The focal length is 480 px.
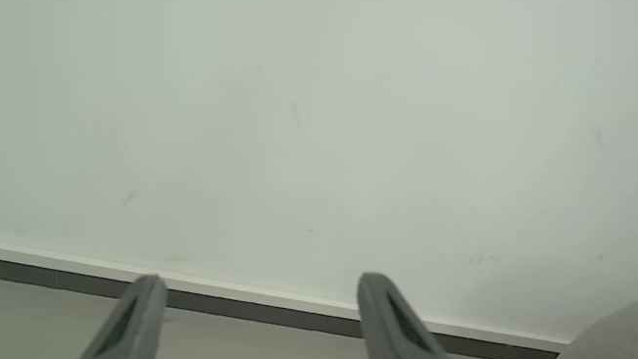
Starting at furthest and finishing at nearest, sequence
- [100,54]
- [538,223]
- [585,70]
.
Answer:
1. [538,223]
2. [585,70]
3. [100,54]

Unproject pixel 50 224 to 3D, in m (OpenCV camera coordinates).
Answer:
(-0.410, 0.065, 0.681)

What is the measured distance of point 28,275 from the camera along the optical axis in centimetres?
70.5

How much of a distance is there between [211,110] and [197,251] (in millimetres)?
228

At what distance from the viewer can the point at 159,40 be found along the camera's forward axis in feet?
1.975

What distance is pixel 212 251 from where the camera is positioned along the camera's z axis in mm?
738

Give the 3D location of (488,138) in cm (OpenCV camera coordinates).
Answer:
(23.3, -5.3, 71.8)

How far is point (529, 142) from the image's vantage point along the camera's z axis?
0.730 m

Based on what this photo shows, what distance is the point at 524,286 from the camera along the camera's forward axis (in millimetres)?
848

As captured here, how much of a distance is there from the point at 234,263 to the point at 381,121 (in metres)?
0.311

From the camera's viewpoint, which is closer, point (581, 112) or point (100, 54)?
point (100, 54)

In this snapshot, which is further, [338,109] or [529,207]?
[529,207]

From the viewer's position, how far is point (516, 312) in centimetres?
87.3

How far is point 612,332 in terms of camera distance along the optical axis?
0.599m

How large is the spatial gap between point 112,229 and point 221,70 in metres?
0.295

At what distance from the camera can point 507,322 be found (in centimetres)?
87.9

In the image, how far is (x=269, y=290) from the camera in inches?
30.80

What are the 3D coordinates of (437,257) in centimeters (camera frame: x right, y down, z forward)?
(19.1, 12.8, 79.7)

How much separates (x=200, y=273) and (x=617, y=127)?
2.118 feet

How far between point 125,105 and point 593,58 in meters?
0.613

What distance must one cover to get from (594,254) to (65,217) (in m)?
0.851

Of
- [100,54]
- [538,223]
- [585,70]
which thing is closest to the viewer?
[100,54]
